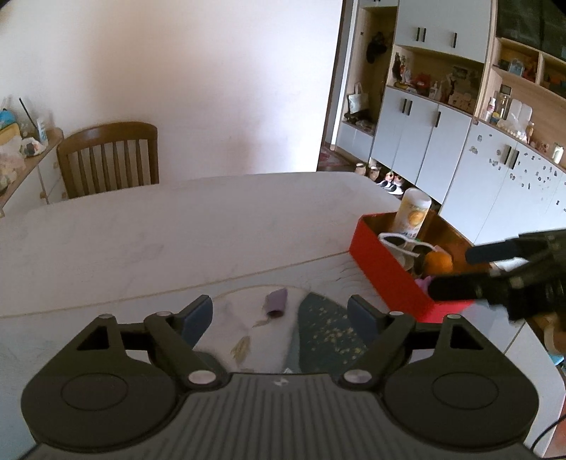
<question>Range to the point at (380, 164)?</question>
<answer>260 cm</answer>
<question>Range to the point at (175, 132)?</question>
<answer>104 cm</answer>
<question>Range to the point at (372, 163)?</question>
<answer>263 cm</answer>
